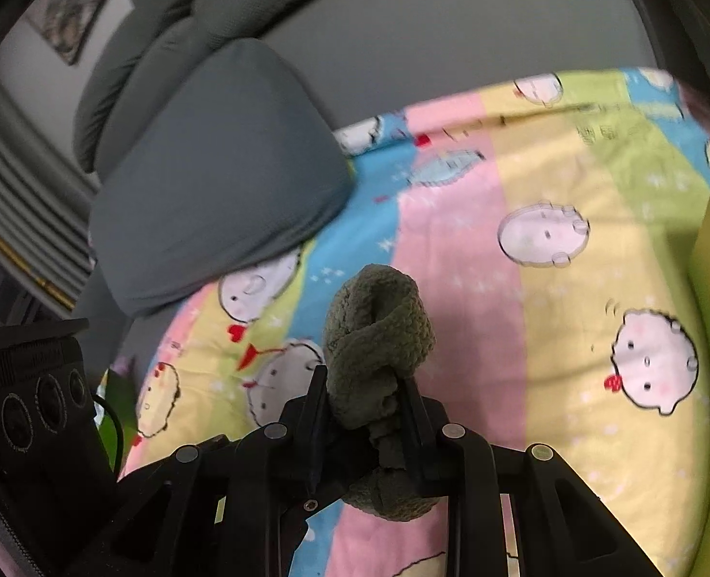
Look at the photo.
**How far is pixel (494, 201) from me, looking through this camera? A rough figure will do. Say it as you would aloud.**
Ten inches

**Estimate the camera's range to pixel (318, 137). A rough figure will do. Say it as you would aloud.**
Fifteen inches

**Camera-to-pixel (271, 116) range? A rough figure will do. Say it as you would aloud.**
Thirteen inches

